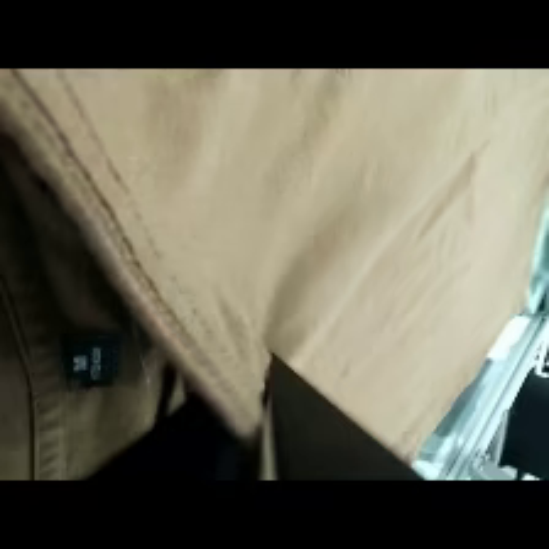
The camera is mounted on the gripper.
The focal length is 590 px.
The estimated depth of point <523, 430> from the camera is 78 cm.
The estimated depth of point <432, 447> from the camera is 56 cm.
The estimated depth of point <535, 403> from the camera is 77 cm.
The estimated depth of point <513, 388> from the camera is 78 cm.
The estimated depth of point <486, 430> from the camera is 72 cm.
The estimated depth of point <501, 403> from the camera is 75 cm.
